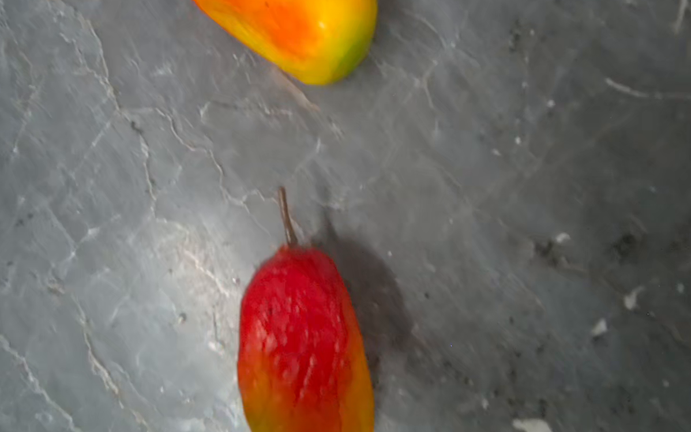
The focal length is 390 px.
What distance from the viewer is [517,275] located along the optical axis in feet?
0.430

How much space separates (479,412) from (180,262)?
117 mm

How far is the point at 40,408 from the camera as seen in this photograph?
5.76 inches

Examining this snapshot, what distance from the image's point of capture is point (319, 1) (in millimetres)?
101

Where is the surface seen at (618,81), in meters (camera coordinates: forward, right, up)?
(0.128, 0.086, 0.039)

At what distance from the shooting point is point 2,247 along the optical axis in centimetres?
14.7

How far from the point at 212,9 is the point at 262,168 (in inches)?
1.90

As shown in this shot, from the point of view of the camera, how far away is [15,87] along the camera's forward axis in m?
0.146

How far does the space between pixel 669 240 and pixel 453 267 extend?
67 millimetres

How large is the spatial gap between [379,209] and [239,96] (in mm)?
62

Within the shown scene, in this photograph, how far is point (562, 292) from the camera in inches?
5.11

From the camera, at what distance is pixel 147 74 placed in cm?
14.1

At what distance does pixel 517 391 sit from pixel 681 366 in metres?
0.051

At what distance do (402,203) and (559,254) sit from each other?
0.053 m

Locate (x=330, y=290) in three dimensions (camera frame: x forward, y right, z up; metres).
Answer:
(0.108, -0.004, -0.020)

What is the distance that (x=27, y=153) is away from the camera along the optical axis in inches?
5.74

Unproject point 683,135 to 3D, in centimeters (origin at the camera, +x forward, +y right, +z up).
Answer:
(12.7, 10.5, 2.3)

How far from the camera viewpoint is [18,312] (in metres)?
0.147
